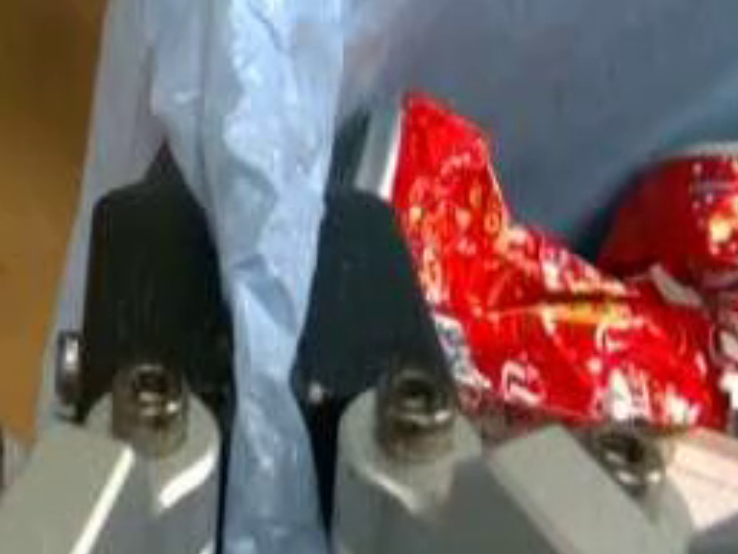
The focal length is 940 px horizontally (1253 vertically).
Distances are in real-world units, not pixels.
<question>Straight-line distance, the point at (549,12) to the point at (609,180)?</question>
<answer>About 3.5 cm</answer>
<question>Say which is nearer to the lens: the point at (578,200) or the point at (526,318).</question>
<answer>The point at (526,318)</answer>
<question>For this image, determine the depth of the point at (15,21).</question>
<answer>About 112.2 cm</answer>
<question>How far from the camera would you say the point at (704,232) is?</question>
<answer>About 19.7 cm</answer>
<question>I'd like the distance from the camera to the point at (549,12).</question>
<answer>About 19.2 cm</answer>
<question>how far apart the point at (578,200) and the point at (664,284)</question>
<answer>About 2.8 cm</answer>
<question>What is the depth value of the point at (664,284)?</question>
<answer>About 19.6 cm</answer>
<question>camera to the point at (609,180) distance pls</question>
<answer>About 21.4 cm</answer>
